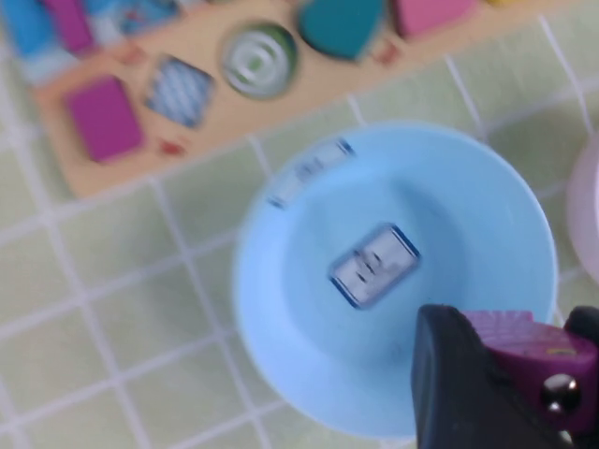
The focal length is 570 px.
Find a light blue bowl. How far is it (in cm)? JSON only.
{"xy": [280, 309], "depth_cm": 24.7}
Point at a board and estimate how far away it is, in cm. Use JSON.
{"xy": [205, 121], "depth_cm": 25.6}
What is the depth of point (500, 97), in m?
0.262
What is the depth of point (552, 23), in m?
0.264
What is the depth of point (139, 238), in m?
0.254
